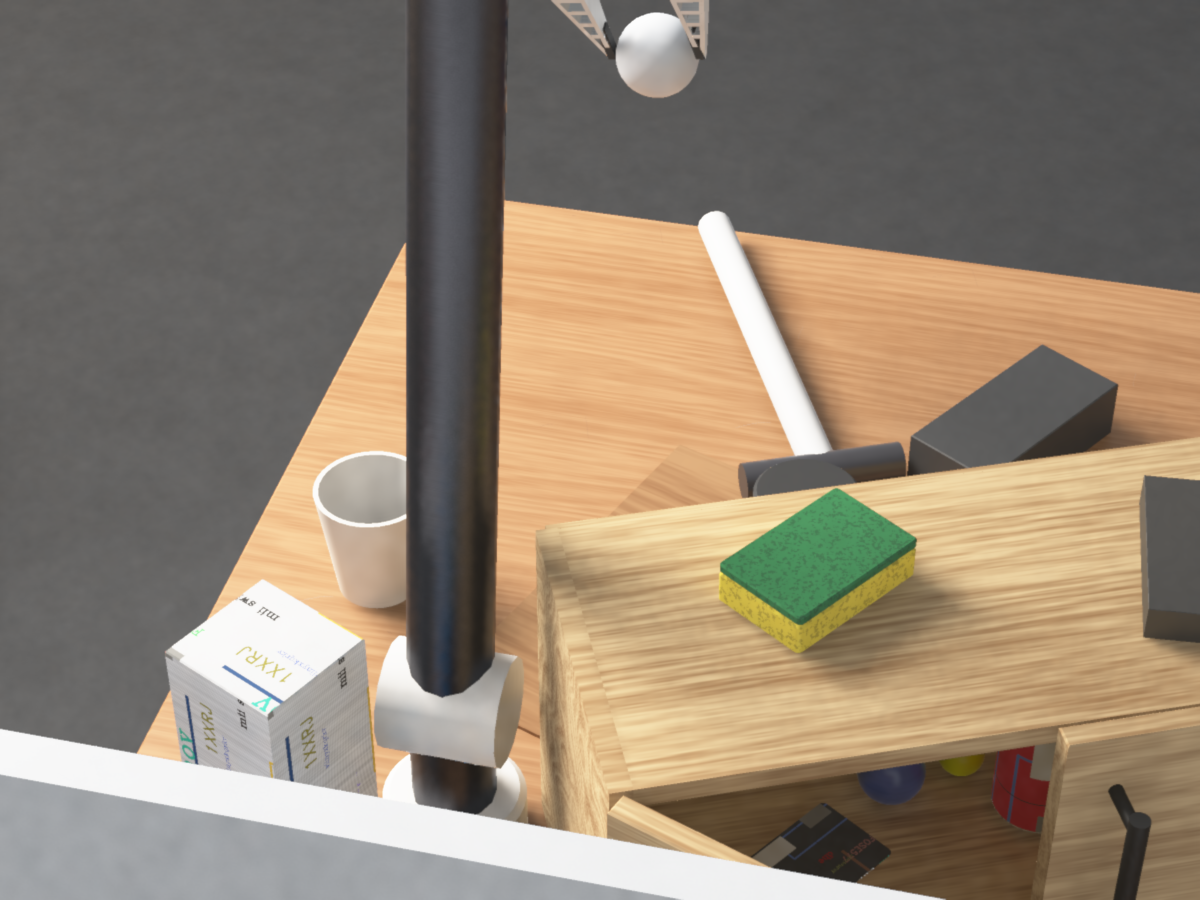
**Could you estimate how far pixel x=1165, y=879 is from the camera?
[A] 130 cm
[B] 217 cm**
A

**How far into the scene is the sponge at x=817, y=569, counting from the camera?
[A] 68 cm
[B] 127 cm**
B

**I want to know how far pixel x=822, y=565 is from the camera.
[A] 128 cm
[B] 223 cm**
A

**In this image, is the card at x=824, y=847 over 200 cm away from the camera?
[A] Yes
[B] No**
B

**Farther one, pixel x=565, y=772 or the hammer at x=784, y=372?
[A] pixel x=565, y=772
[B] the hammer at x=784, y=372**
B

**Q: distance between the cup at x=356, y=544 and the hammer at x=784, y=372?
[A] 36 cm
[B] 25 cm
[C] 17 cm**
A

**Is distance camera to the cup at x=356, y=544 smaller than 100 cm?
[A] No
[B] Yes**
A

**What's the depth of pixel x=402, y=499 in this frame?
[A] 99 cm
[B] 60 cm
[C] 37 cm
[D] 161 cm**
D

